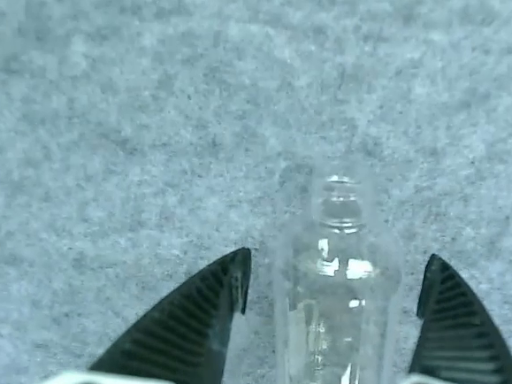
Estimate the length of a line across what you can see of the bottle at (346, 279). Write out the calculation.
Actual span ≈ 4.6 cm
Edge pixels: (274, 279), (401, 279)
Span in pixels = 401 - 274 = 127 px
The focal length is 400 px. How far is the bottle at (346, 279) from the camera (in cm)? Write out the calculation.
Depth = focal length * actual span / span in pixels = 400 * 4.6 / 127 = 14.5 cm
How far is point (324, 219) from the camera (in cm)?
14.1
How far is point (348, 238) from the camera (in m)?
0.139
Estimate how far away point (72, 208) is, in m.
0.145
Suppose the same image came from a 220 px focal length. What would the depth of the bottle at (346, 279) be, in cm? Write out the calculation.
Depth = focal length * actual span / span in pixels = 220 * 4.6 / 127 = 8.0 cm
